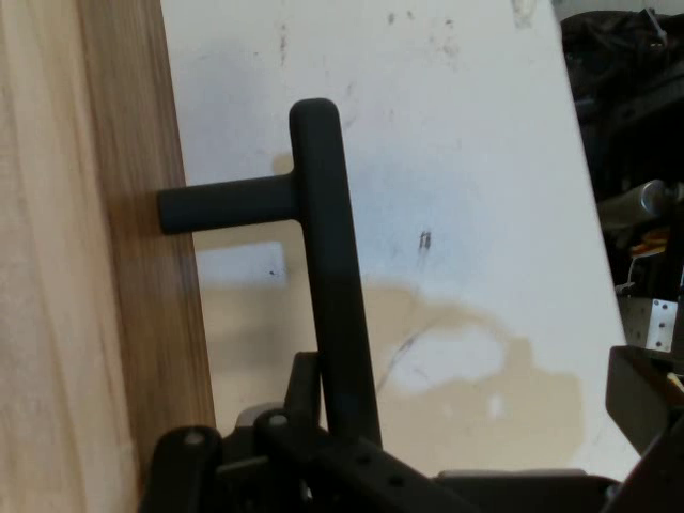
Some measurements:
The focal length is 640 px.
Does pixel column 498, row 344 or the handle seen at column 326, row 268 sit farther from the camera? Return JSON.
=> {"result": "pixel column 498, row 344"}
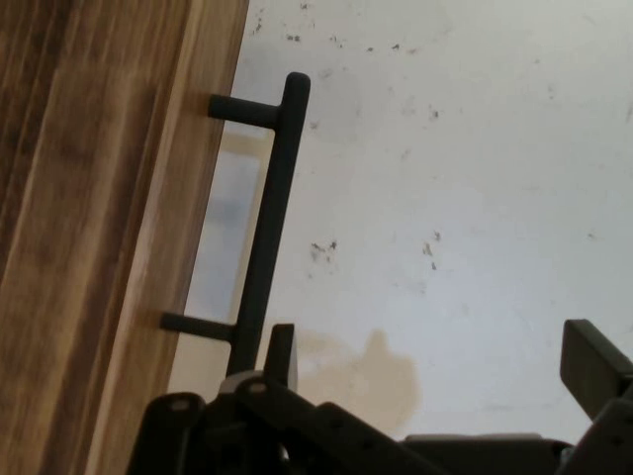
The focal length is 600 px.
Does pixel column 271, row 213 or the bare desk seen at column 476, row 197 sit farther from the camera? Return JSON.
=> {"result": "bare desk seen at column 476, row 197"}
